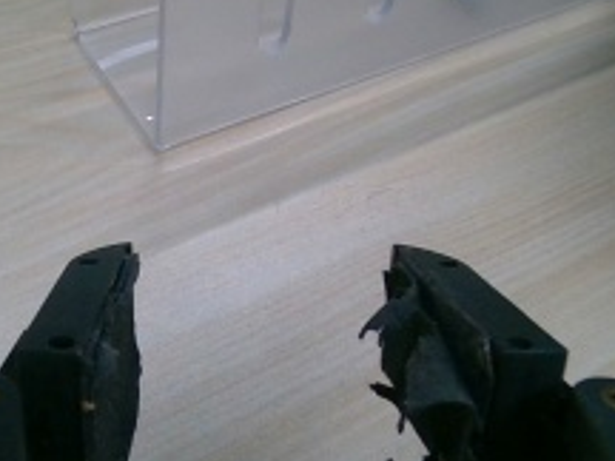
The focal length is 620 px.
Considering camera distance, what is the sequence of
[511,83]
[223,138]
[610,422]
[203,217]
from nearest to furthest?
[610,422], [203,217], [223,138], [511,83]

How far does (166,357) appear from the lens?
0.15 metres

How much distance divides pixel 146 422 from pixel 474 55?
0.19m

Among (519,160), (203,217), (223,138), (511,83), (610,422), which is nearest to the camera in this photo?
(610,422)

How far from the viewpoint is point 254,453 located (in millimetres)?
141

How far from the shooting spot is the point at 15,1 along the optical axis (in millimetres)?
219

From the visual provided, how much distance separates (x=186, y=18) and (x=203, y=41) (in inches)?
0.42

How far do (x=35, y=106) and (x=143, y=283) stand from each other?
75 mm

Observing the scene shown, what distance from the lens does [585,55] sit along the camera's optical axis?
26.5 centimetres

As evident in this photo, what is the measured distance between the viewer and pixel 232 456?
0.14 m

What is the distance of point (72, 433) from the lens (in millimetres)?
70

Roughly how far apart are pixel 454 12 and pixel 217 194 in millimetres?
108

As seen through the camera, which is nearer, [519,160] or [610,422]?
[610,422]

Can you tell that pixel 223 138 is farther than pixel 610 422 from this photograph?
Yes

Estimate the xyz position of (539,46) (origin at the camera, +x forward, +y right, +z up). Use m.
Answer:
(0.262, 0.089, 0.071)

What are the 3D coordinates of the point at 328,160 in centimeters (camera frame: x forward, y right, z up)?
(20.2, 0.6, 2.2)

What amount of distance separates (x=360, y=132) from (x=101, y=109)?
0.09 metres

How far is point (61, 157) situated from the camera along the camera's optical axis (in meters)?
0.18

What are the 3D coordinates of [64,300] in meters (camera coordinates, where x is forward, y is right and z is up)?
(0.081, -0.034, -0.010)

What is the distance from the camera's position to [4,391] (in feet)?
0.22

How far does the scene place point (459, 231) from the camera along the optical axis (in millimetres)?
196

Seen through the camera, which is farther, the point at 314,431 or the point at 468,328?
the point at 314,431

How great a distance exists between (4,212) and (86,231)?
0.02 meters
